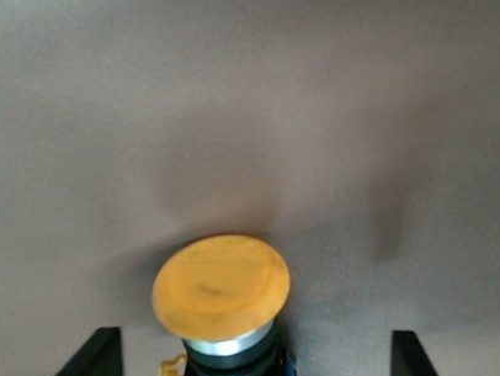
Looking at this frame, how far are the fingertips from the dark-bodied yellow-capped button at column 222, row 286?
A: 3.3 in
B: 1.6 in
B
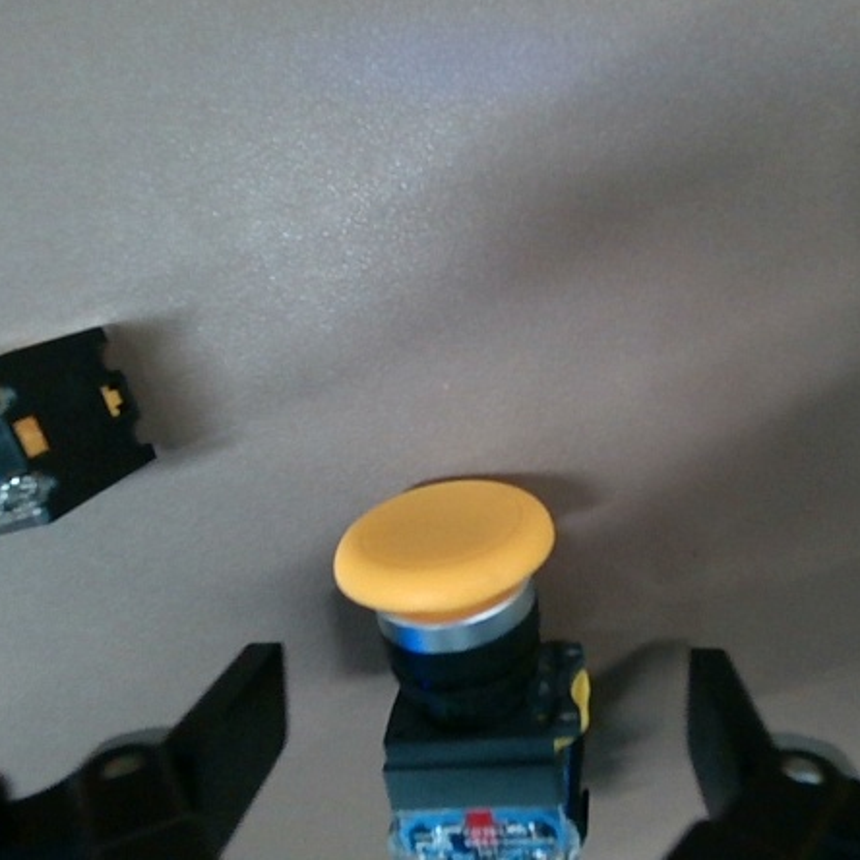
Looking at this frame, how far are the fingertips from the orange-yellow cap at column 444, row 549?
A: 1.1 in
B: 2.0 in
B
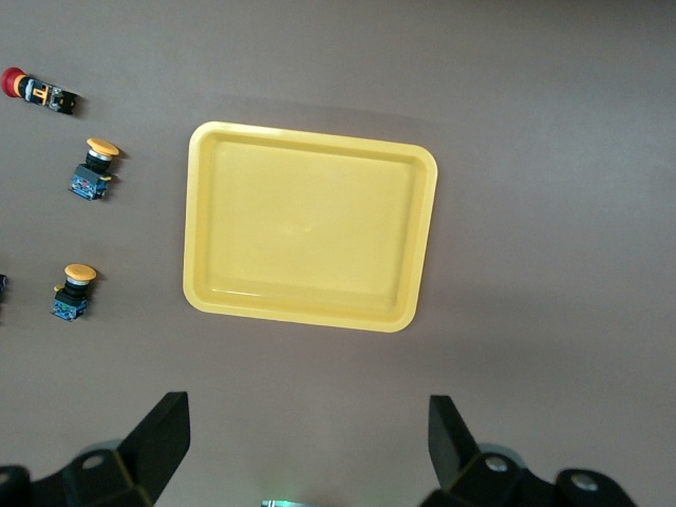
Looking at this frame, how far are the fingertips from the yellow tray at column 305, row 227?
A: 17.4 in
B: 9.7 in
A
